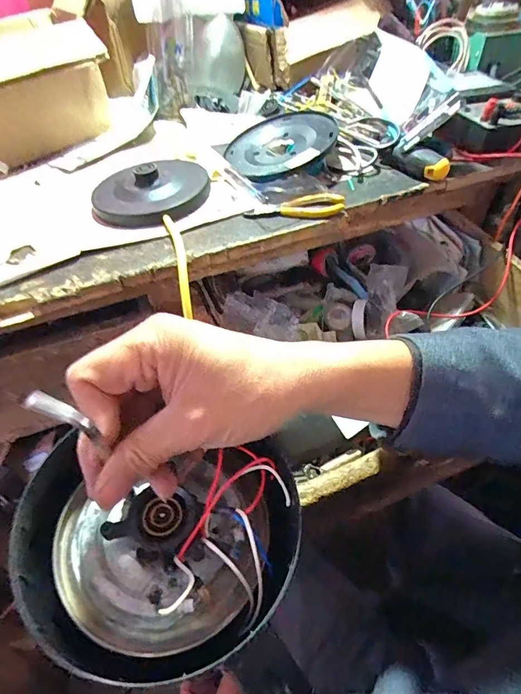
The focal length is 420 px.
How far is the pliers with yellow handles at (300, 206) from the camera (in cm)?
46.0
